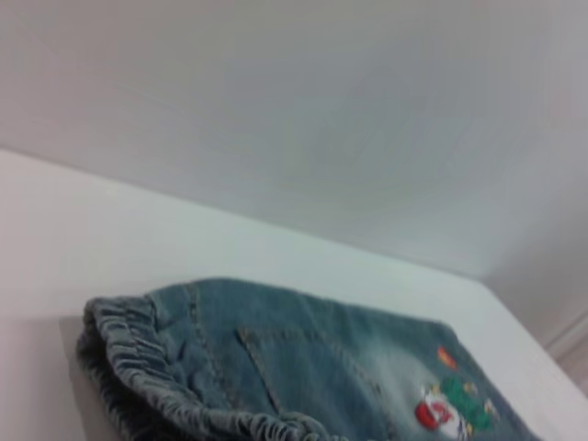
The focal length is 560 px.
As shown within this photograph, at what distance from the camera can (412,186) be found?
0.660 meters

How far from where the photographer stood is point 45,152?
0.424 m

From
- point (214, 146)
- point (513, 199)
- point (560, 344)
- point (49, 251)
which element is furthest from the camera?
point (560, 344)

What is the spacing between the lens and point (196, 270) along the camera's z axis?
1.449 feet

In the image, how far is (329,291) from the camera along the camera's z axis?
565 mm

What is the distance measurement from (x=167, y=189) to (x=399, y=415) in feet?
0.896

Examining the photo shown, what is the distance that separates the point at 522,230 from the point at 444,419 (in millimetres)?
473

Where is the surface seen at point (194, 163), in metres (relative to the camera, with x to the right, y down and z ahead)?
(-0.082, -0.052, 0.488)

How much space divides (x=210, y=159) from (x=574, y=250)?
0.813 metres

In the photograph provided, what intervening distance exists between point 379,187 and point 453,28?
0.188 meters

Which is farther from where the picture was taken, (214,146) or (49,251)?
(214,146)

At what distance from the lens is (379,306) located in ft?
2.019

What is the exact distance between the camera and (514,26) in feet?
1.790

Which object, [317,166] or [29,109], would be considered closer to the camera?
[29,109]

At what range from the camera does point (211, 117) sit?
45.9 cm

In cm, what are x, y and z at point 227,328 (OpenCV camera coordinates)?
(-4.1, 7.2, 37.9)

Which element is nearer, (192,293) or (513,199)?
(192,293)

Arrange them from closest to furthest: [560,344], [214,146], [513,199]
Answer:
[214,146] < [513,199] < [560,344]

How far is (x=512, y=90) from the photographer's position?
2.024ft

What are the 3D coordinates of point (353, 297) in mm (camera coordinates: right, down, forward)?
(69, 79, 591)

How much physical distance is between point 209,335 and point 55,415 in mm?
111

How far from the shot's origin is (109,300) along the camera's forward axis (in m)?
0.320

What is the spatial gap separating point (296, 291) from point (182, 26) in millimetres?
231
